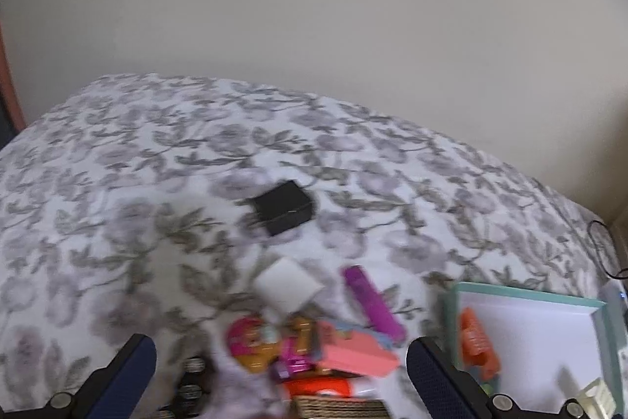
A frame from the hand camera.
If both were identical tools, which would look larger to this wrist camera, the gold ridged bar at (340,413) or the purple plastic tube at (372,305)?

the gold ridged bar

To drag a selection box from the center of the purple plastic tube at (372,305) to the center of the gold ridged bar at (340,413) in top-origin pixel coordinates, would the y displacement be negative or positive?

positive

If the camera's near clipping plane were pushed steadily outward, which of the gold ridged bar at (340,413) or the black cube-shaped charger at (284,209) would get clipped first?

the gold ridged bar

